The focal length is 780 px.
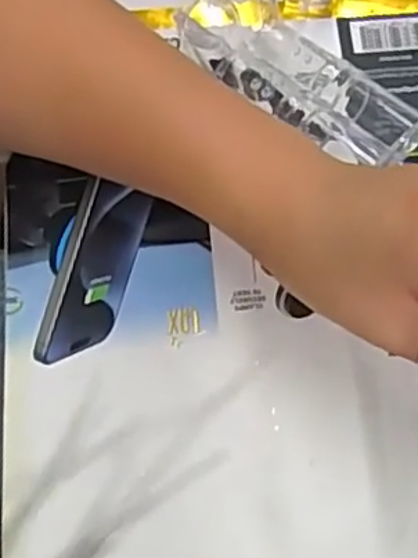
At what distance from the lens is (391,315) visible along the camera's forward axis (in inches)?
9.97

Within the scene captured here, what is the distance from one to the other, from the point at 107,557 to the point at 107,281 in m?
0.123

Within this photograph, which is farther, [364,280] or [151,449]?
[151,449]

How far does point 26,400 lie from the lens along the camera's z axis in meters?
0.351

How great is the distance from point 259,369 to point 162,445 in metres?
0.055

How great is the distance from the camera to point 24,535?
1.105ft

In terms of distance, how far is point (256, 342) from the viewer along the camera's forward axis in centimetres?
35.5

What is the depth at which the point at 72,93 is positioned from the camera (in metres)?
0.333

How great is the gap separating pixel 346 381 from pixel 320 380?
0.012m

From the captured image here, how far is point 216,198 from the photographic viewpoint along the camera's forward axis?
11.55 inches

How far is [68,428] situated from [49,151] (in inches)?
4.92

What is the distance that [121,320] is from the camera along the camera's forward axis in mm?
363

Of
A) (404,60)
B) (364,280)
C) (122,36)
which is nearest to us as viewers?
(364,280)

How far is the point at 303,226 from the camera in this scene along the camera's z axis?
0.859 feet

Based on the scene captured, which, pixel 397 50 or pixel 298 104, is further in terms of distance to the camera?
pixel 397 50

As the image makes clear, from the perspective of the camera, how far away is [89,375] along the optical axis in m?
0.354

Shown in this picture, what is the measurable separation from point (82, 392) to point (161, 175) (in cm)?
10.6

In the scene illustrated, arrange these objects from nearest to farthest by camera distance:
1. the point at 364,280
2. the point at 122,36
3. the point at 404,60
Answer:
the point at 364,280 < the point at 122,36 < the point at 404,60

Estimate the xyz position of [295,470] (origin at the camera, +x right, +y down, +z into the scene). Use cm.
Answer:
(3.8, 8.4, 33.9)

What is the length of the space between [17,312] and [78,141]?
85mm

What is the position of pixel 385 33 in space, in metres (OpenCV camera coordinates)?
(0.093, -0.129, 0.404)

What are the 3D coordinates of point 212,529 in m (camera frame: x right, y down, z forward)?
(0.002, 0.109, 0.336)

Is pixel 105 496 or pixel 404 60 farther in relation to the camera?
pixel 404 60
